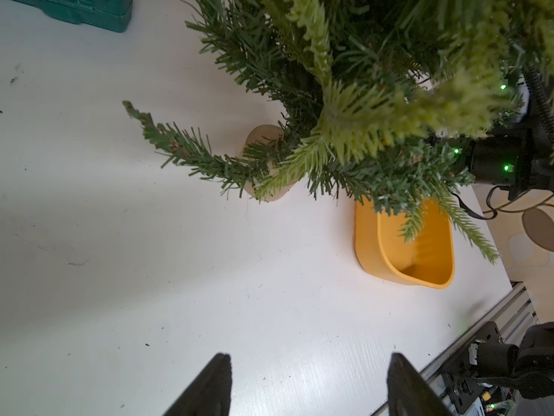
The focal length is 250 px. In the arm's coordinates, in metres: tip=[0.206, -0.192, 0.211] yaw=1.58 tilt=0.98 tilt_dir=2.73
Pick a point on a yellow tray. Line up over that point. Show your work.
Yellow tray: at (419, 261)
Where the gripper would land: (207, 346)
Error right in the image: about 0.328 m
Error up in the image: about 0.121 m
Image right, in the arm's axes = (cos(yaw), sin(yaw)) = (cos(1.58), sin(1.58)) = (-0.009, 1.000)
Image up, in the arm's axes = (-sin(yaw), cos(yaw)) = (-1.000, -0.009)
Move = error right * image right + error up * image up = 0.328 * (-0.009, 1.000) + 0.121 * (-1.000, -0.009) = (-0.124, 0.327) m
Goal = tip + move = (0.206, -0.192) + (-0.124, 0.327) = (0.082, 0.135) m
Distance to move = sqrt((-0.124)^2 + 0.327^2) = 0.350 m
Lined up before moving (within 0.02 m)? 0.350 >= 0.02, so no
